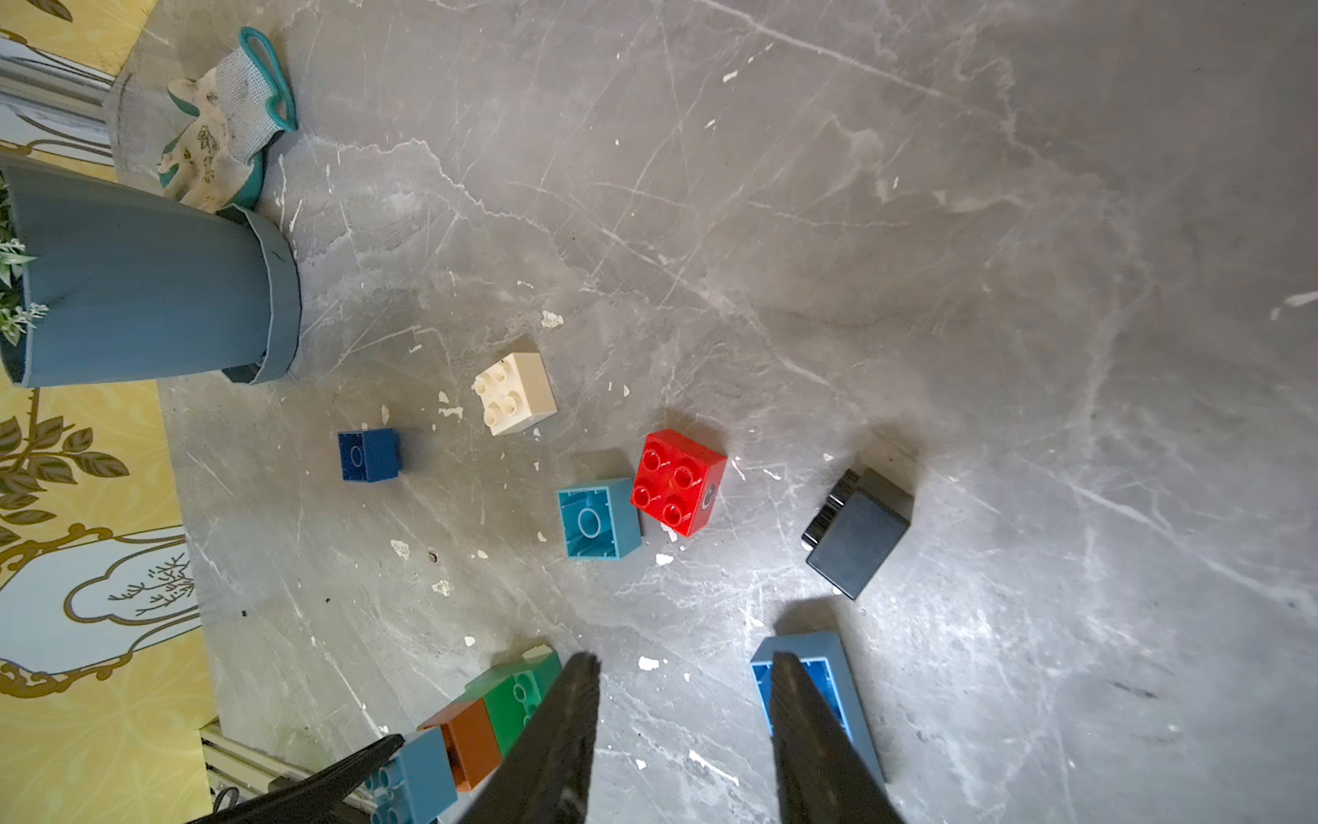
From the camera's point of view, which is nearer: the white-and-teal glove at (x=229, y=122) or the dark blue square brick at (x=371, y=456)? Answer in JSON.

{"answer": "dark blue square brick"}

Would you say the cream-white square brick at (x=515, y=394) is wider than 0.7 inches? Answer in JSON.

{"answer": true}

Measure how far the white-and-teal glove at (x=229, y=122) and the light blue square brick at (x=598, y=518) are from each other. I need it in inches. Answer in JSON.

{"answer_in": 16.7}

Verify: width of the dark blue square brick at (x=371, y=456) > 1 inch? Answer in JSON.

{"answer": true}

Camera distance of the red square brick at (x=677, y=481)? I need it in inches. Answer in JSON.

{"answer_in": 7.6}

